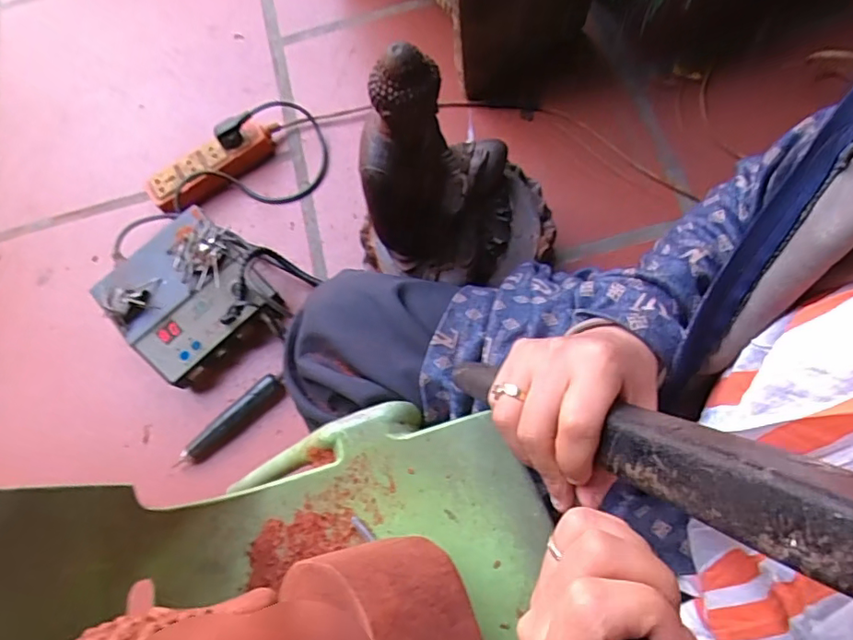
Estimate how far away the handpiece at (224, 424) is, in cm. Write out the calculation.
Edge pixels: (179, 463), (280, 376)
Physical size ≈ 17.5 cm
Size in the image = √((280 − 179)² + (463 − 376)²) = 133 px
Focal length ≈ 550 px
Distance from the camera = focal length × physical size / size in the image = 550 × 17.5 / 133 = 72.4 cm
